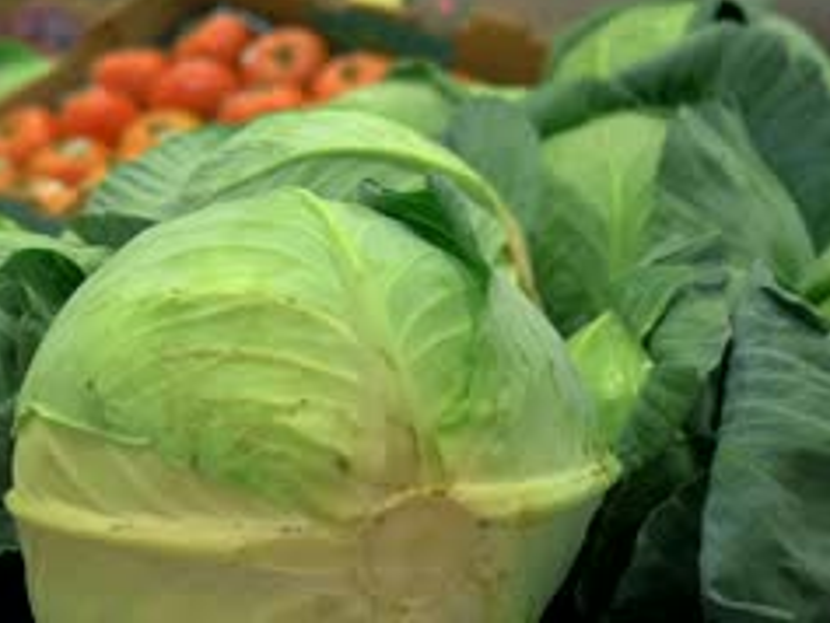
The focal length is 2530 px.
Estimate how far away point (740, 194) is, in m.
1.07
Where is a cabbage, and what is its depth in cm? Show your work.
Location: (288, 162)
Endpoints: (103, 183), (481, 176)
Size in the image = sqrt((481 - 103)^2 + (183 - 176)^2) = 378 px
Real size ≈ 16.1 cm
Depth = focal length * real size / size in the image = 2530 * 16.1 / 378 = 107.8 cm
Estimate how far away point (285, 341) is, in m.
0.90
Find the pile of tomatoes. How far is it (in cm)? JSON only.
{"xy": [138, 110], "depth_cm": 173.8}
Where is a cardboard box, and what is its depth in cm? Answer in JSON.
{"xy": [285, 8], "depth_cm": 183.1}
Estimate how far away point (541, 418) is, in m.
0.91
